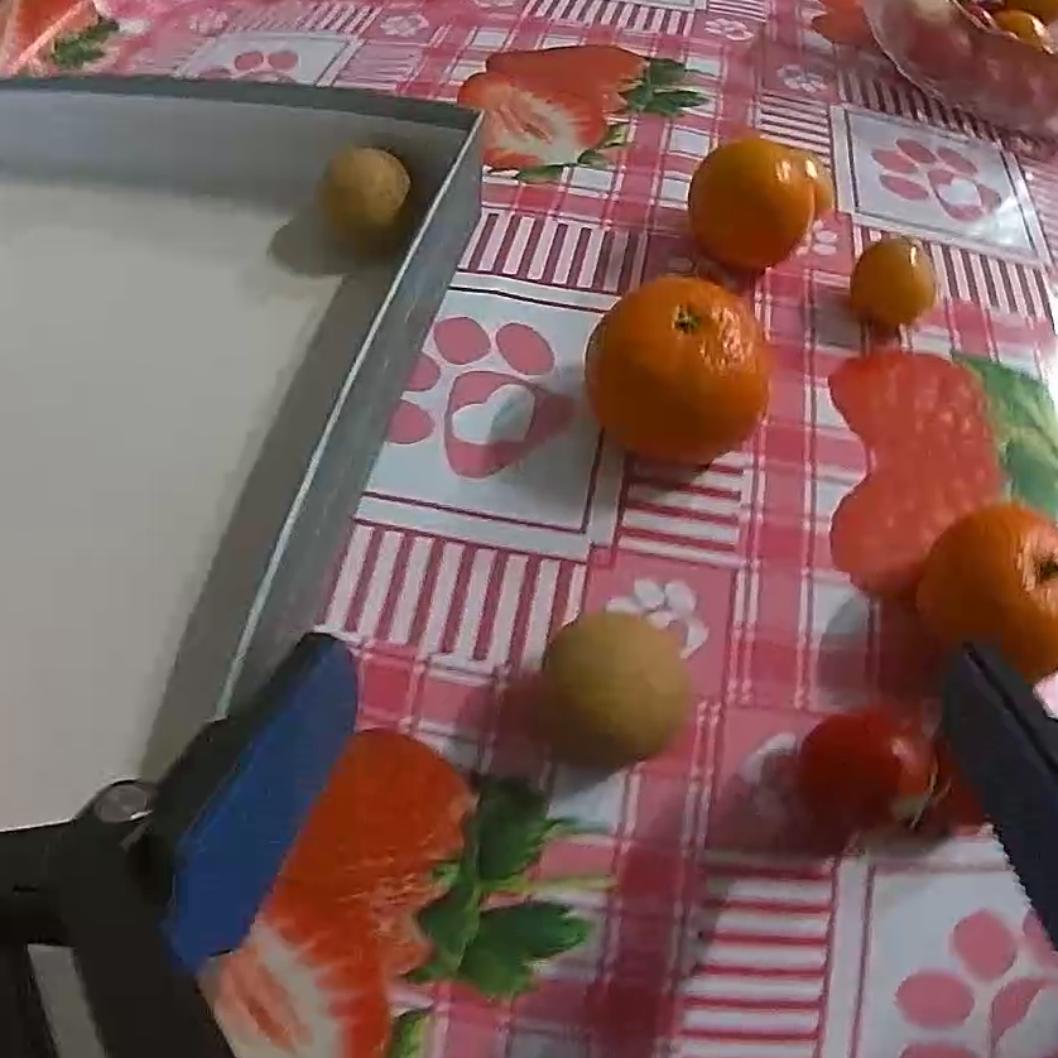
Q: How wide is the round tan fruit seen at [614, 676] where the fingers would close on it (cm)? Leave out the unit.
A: 2.5
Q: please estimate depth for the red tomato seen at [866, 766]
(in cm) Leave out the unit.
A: 11.8
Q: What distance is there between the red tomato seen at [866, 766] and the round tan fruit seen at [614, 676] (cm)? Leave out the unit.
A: 4.5
